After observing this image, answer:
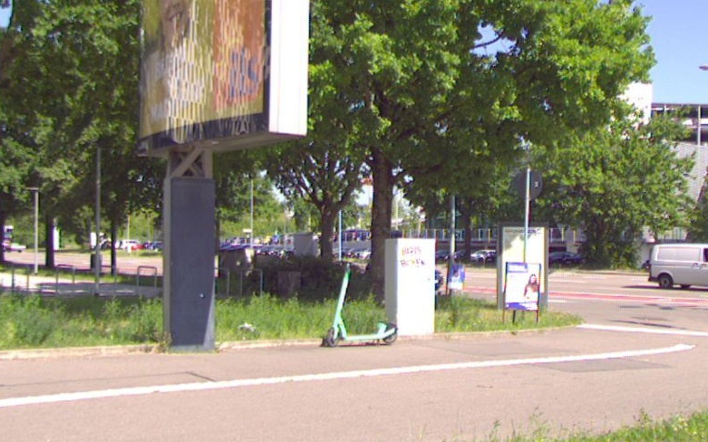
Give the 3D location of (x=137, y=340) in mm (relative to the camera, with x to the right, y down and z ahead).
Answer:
(-2875, 1524, 11888)

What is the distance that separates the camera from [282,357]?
10927 mm

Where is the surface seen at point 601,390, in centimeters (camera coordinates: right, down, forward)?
(250, 166, 906)

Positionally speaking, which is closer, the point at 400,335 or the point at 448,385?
the point at 448,385

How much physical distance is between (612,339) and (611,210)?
46.4 metres

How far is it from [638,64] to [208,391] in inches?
637

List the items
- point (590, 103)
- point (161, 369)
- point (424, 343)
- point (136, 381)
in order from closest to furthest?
point (136, 381) → point (161, 369) → point (424, 343) → point (590, 103)

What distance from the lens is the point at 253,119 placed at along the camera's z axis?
9605mm

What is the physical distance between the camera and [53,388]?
27.2 feet

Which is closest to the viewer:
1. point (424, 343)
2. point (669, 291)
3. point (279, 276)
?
point (424, 343)

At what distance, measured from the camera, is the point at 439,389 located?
8.91 metres

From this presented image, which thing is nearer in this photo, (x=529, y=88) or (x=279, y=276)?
(x=529, y=88)

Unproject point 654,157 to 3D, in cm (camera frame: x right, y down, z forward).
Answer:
(2040, -412, 6132)

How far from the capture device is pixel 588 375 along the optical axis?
33.3 feet

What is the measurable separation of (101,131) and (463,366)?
482 inches

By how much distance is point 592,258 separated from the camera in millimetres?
65691

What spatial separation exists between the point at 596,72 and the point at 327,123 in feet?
20.9

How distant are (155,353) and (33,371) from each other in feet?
6.28

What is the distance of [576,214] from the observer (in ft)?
206

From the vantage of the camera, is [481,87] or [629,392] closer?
[629,392]

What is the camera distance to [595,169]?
196ft

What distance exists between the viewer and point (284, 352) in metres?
11.4

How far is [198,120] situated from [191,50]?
890 mm
